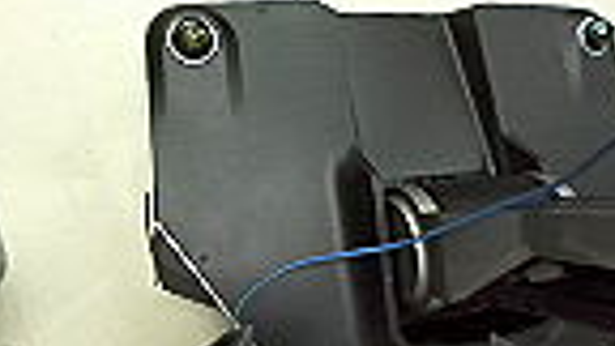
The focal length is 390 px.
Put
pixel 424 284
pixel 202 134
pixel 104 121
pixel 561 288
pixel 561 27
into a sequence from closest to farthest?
1. pixel 561 288
2. pixel 424 284
3. pixel 202 134
4. pixel 561 27
5. pixel 104 121

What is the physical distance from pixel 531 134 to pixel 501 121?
47mm

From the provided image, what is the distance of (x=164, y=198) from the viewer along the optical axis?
0.40m

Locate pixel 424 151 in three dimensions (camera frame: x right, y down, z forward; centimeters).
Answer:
(14.9, -2.7, 49.2)

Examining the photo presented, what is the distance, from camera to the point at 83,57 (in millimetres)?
684

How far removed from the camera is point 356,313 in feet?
1.28

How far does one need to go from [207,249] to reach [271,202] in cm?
8.2

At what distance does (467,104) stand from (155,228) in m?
0.42

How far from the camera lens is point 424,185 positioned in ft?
1.24

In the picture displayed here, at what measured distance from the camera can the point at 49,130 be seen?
66.7 cm

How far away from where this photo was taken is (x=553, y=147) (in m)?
0.51

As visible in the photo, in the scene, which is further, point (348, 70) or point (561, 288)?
point (348, 70)

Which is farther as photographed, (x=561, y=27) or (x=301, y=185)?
(x=561, y=27)

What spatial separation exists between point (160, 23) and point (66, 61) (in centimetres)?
36.6

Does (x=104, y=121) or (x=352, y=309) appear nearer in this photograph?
(x=352, y=309)

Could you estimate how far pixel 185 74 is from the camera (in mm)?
423

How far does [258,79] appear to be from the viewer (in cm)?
44.1

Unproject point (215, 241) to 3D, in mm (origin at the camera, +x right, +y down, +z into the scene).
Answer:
(-95, 71, 400)

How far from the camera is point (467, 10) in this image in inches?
21.06

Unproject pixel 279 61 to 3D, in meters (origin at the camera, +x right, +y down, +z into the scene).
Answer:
(-0.032, -0.128, 0.449)

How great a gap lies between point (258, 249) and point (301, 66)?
8.48 inches

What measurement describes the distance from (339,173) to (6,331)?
632 millimetres

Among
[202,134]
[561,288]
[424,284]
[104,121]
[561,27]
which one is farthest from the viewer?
[104,121]
